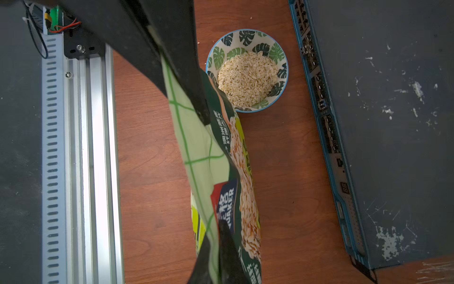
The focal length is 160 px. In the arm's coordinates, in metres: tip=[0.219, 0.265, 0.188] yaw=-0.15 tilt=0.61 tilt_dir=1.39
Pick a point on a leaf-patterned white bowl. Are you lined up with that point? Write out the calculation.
Leaf-patterned white bowl: pixel (246, 39)
Where the gripper would land, going straight down: (220, 230)
Gap right in the picture ≈ 0.043 m
Gap up in the picture ≈ 0.221 m
Picture right, in the arm's axes = (cos(yaw), sin(yaw)) = (cos(-0.15), sin(-0.15)) = (0.989, -0.149)
Picture up, in the arm's axes = (-sin(yaw), cos(yaw)) = (0.149, 0.989)
Move = gap right * picture right + gap up * picture up = 0.043 * (0.989, -0.149) + 0.221 * (0.149, 0.989) = (0.075, 0.212) m
Target = tip + move = (0.219, 0.265) + (0.075, 0.212) = (0.294, 0.477) m
Length of the move = sqrt(0.075^2 + 0.212^2) = 0.225 m
Lined up (within 0.02 m)? 0.225 >= 0.02, so no
